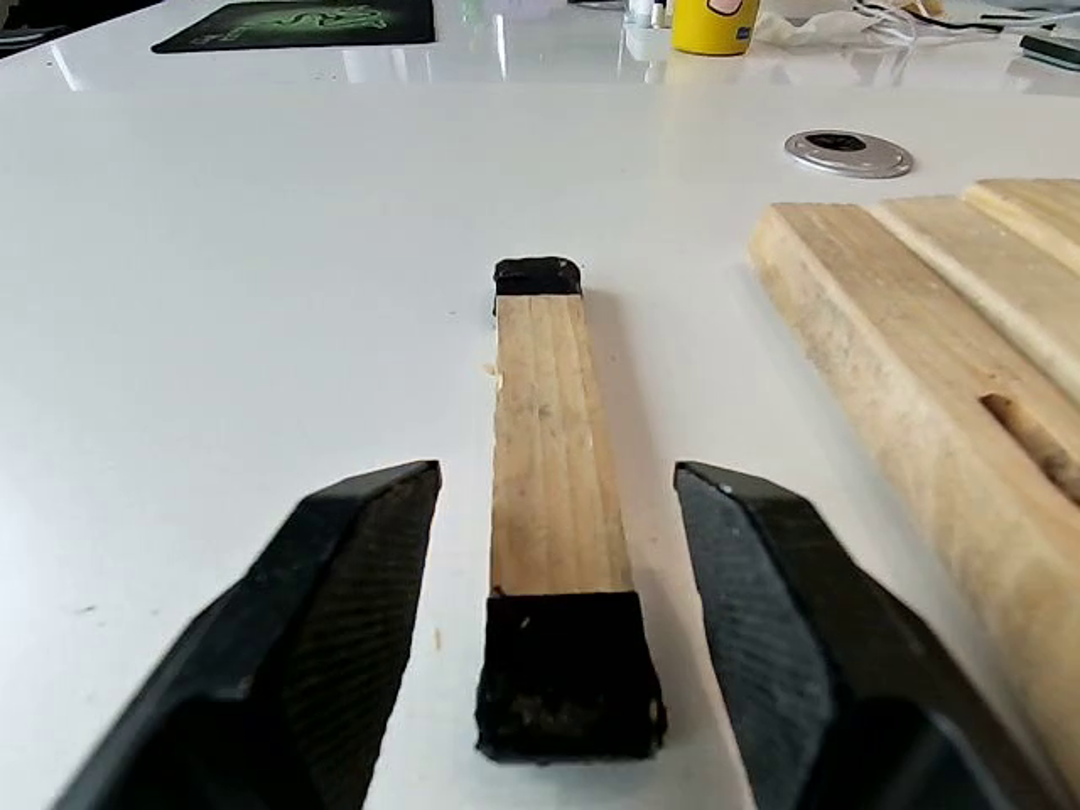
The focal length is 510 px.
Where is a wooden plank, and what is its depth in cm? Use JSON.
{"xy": [557, 518], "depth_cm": 10.3}
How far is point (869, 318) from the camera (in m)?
0.12
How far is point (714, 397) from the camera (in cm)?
13.4
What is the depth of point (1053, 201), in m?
0.15
